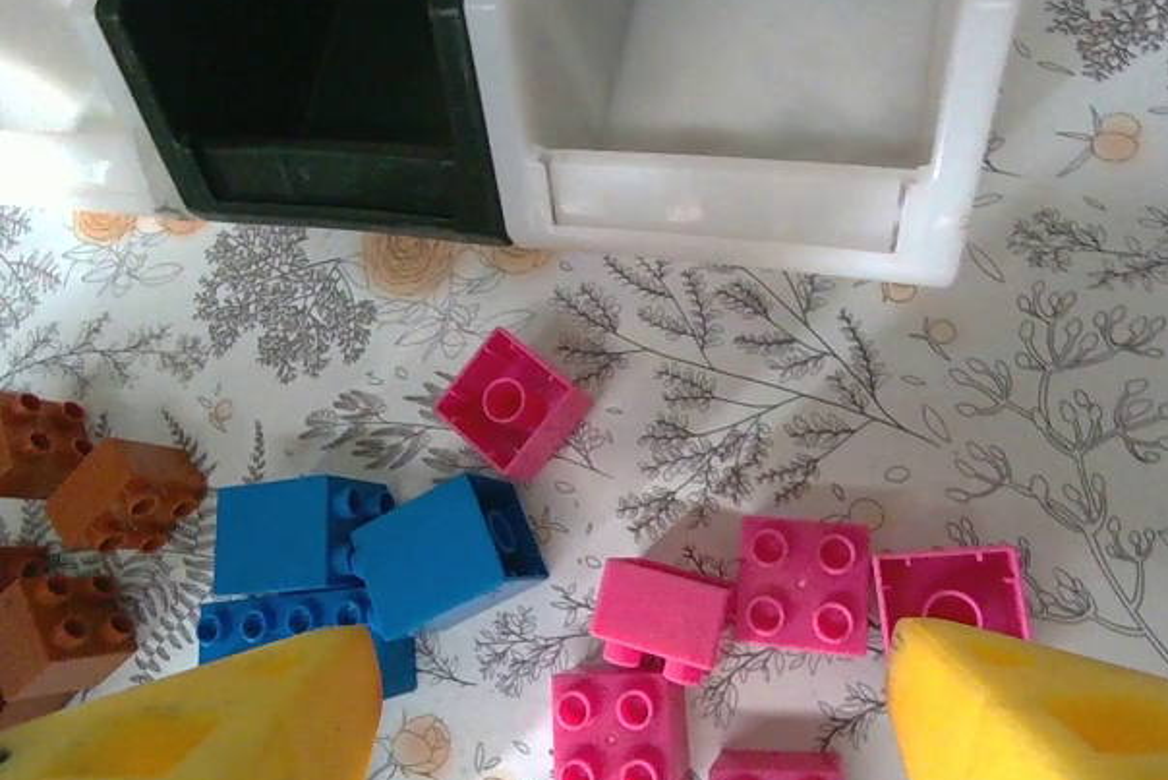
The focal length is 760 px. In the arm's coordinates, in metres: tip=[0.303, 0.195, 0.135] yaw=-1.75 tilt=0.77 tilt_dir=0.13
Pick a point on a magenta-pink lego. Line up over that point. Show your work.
Magenta-pink lego: at (509, 403)
Where the gripper would land: (743, 628)
Gap right in the image ≈ -0.062 m
Gap up in the image ≈ 0.062 m
Image right, in the arm's axes = (cos(yaw), sin(yaw)) = (cos(-1.75), sin(-1.75)) = (-0.178, -0.984)
Image up, in the arm's axes = (-sin(yaw), cos(yaw)) = (0.984, -0.178)
Move = gap right · image right + gap up · image up = -0.062 · (-0.178, -0.984) + 0.062 · (0.984, -0.178) = (0.072, 0.050) m
Goal = tip + move = (0.303, 0.195) + (0.072, 0.050) = (0.375, 0.245) m
Length of the move = √(0.072² + 0.050²) = 0.088 m
Lined up to begin with (within 0.02 m)? 0.088 ≥ 0.02, so no
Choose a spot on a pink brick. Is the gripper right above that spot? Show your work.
Pink brick: at (801, 589)
Where the gripper would land: (743, 628)
Gap right in the image ≈ 0.015 m
Gap up in the image ≈ 0.009 m
Image right, in the arm's axes = (cos(yaw), sin(yaw)) = (cos(-1.75), sin(-1.75)) = (-0.178, -0.984)
Image up, in the arm's axes = (-sin(yaw), cos(yaw)) = (0.984, -0.178)
Move = gap right · image right + gap up · image up = 0.015 · (-0.178, -0.984) + 0.009 · (0.984, -0.178) = (0.006, -0.016) m
Goal = tip + move = (0.303, 0.195) + (0.006, -0.016) = (0.309, 0.179) m
Length of the move = √(0.006² + (-0.016)²) = 0.017 m
Lined up (within 0.02 m)? 0.017 < 0.02, so yes
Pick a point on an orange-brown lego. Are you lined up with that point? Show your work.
Orange-brown lego: at (130, 490)
Where the gripper would land: (743, 628)
Gap right in the image ≈ -0.190 m
Gap up in the image ≈ 0.043 m
Image right, in the arm's axes = (cos(yaw), sin(yaw)) = (cos(-1.75), sin(-1.75)) = (-0.178, -0.984)
Image up, in the arm's axes = (-sin(yaw), cos(yaw)) = (0.984, -0.178)
Move = gap right · image right + gap up · image up = -0.190 · (-0.178, -0.984) + 0.043 · (0.984, -0.178) = (0.076, 0.179) m
Goal = tip + move = (0.303, 0.195) + (0.076, 0.179) = (0.379, 0.374) m
Length of the move = √(0.076² + 0.179²) = 0.194 m
Lined up (within 0.02 m)? 0.194 ≥ 0.02, so no
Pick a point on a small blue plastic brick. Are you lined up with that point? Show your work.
Small blue plastic brick: at (281, 531)
Where the gripper would land: (743, 628)
Gap right in the image ≈ -0.128 m
Gap up in the image ≈ 0.028 m
Image right, in the arm's axes = (cos(yaw), sin(yaw)) = (cos(-1.75), sin(-1.75)) = (-0.178, -0.984)
Image up, in the arm's axes = (-sin(yaw), cos(yaw)) = (0.984, -0.178)
Move = gap right · image right + gap up · image up = -0.128 · (-0.178, -0.984) + 0.028 · (0.984, -0.178) = (0.050, 0.121) m
Goal = tip + move = (0.303, 0.195) + (0.050, 0.121) = (0.353, 0.316) m
Length of the move = √(0.050² + 0.121²) = 0.131 m
Lined up (within 0.02 m)? 0.131 ≥ 0.02, so no
